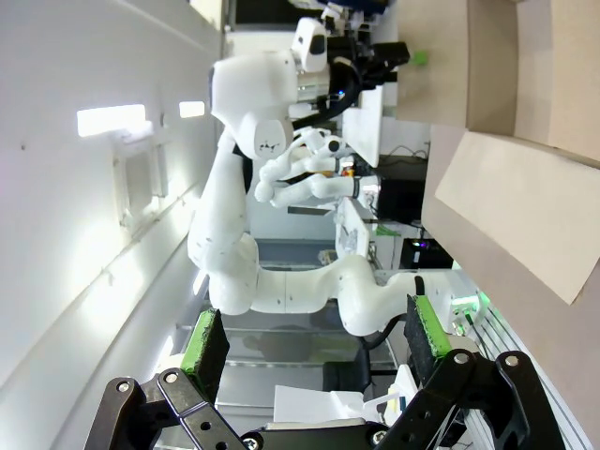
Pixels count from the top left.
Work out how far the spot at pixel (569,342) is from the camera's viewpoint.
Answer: Approximately 0.35 m.
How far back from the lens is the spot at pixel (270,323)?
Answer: Approximately 3.95 m.
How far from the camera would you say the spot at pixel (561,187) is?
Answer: Approximately 0.29 m.
